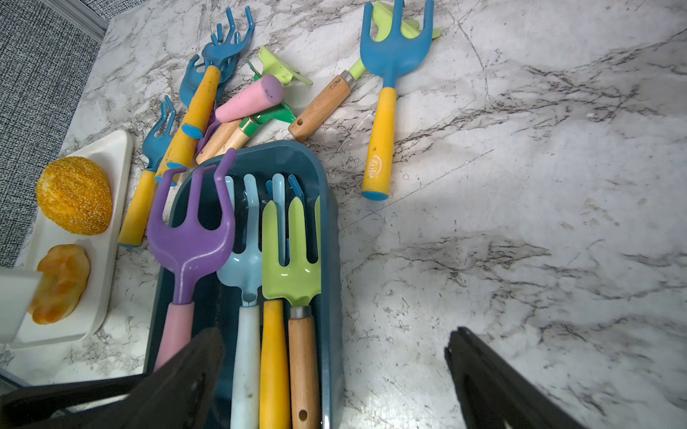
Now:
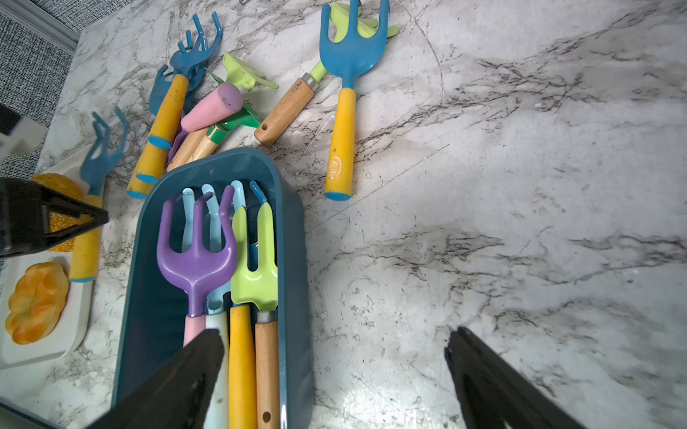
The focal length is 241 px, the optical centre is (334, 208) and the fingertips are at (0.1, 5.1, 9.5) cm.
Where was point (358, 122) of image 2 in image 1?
[397, 123]
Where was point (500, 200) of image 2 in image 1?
[547, 209]
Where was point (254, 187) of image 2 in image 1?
[293, 180]
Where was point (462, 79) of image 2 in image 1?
[508, 84]
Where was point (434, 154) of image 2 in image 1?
[477, 159]
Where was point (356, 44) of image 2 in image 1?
[399, 44]
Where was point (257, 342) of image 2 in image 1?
[291, 338]
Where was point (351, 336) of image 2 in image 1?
[384, 338]
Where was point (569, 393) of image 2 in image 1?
[620, 413]
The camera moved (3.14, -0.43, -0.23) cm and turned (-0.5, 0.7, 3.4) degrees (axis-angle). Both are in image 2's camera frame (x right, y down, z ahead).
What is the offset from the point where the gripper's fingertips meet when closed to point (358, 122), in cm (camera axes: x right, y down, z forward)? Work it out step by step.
In image 1: (397, 123)
Lens distortion: small
Without the rotation = (397, 123) rotated by (0.5, -0.7, -3.4) degrees = (389, 117)
Parallax in x = 389 - 358 = 31 px
Pixels from centre = 389 - 334 = 55 px
Depth = (focal length × move right - pixels from centre × move ahead) / parallax = (241 × 3.14 - 55 × (-0.23)) / 31 = (756.74 - (-12.65)) / 31 = 769.39 / 31 = 24.8 cm
Right of the camera ≈ 2.5 cm
Down from the camera ≈ -8.2 cm
Offset = (right, down, depth) - fingertips = (2.5, -8.2, 24.8) - (0.1, 5.1, 9.5) = (2.4, -13.3, 15.3) cm
Between the fingers? no
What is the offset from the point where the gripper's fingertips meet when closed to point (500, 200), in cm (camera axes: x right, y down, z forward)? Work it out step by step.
In image 1: (547, 209)
Lens distortion: small
Without the rotation = (547, 209) rotated by (0.5, -0.7, -3.4) degrees = (541, 194)
Parallax in x = 541 - 500 = 41 px
Pixels from centre = 541 - 334 = 207 px
Depth = (focal length × move right - pixels from centre × move ahead) / parallax = (241 × 3.14 - 207 × (-0.23)) / 41 = (756.74 - (-47.61)) / 41 = 804.35 / 41 = 19.6 cm
Right of the camera = (x - centre x) × depth / focal length = (500 - 334) × 19.6 / 241 = 13.5 cm
Down from the camera = (y - centre y) × depth / focal length = (200 - 208) × 19.6 / 241 = -0.7 cm
Offset = (right, down, depth) - fingertips = (13.5, -0.7, 19.6) - (0.1, 5.1, 9.5) = (13.4, -5.8, 10.1) cm
Between the fingers? no
